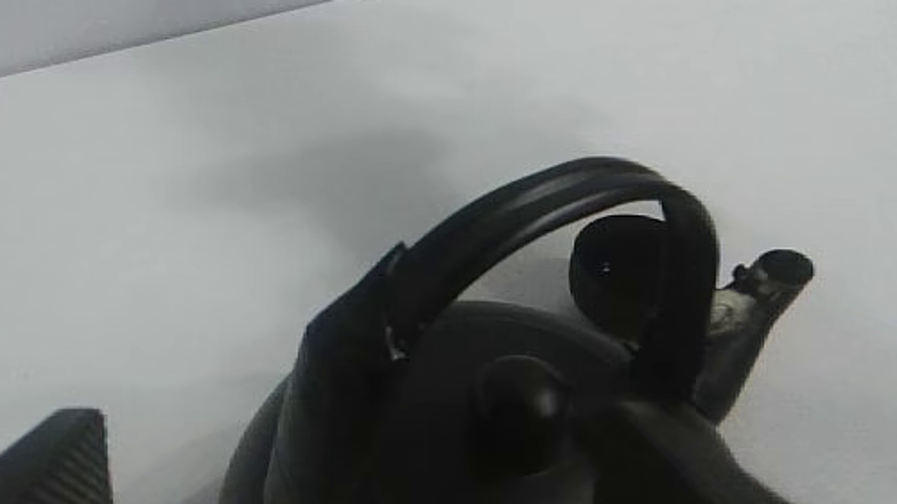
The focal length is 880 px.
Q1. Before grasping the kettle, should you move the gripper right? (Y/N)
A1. Y

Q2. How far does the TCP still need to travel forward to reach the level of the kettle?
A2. ~5.1 cm

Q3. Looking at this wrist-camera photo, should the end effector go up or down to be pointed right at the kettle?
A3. Down

